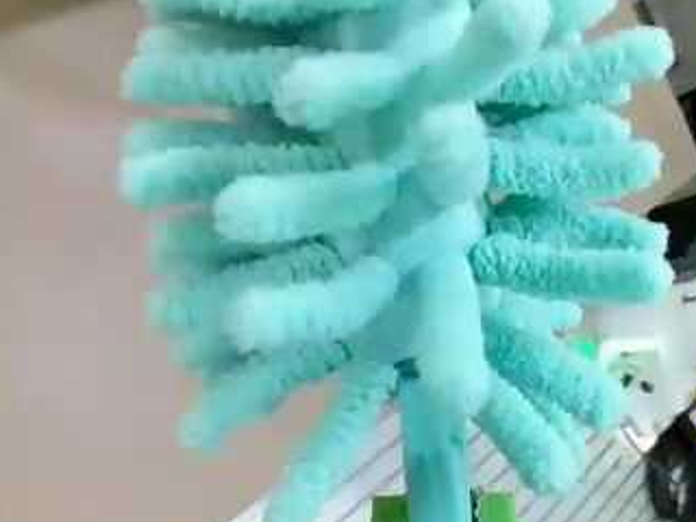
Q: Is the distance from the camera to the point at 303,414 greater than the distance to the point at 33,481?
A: Yes.
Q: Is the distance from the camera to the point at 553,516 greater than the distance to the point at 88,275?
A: Yes.
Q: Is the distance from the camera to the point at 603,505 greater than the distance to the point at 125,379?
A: Yes.
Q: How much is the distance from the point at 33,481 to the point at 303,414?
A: 8.7 in.
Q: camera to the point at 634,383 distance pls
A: 40.3 in.
